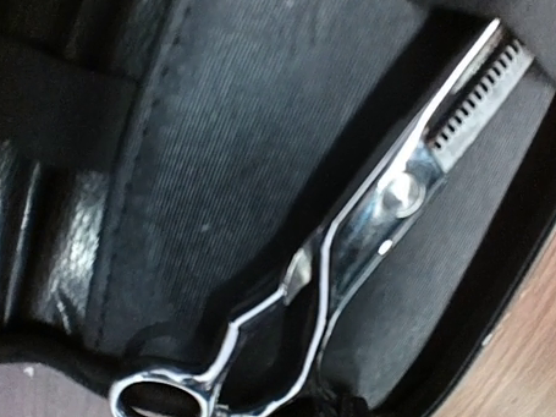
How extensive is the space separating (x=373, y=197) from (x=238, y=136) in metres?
0.026

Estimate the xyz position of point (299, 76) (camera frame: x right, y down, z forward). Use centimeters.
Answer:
(0.3, -2.2, 6.7)

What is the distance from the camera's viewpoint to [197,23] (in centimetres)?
6.2

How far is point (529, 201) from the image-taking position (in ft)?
0.260

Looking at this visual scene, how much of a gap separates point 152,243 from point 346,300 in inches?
1.57

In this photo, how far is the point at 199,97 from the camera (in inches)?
2.64

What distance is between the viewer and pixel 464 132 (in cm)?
6.7

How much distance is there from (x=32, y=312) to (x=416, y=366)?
3.70 inches

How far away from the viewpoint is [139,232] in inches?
2.98

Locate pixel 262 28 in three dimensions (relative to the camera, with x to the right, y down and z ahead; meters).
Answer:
(-0.003, -0.029, 0.063)

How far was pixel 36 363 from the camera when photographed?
94 millimetres

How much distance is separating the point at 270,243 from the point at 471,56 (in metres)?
0.051

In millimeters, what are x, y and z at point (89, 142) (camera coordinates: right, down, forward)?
(-33, -11, 67)

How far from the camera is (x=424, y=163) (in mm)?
68

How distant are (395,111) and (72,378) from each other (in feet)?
0.312

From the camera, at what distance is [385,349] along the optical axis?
93 mm

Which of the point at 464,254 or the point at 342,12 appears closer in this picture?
the point at 342,12

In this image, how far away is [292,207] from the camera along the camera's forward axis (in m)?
0.077

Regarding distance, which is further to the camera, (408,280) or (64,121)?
(408,280)

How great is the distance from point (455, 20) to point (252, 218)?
53 millimetres

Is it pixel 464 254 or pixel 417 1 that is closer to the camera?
pixel 417 1
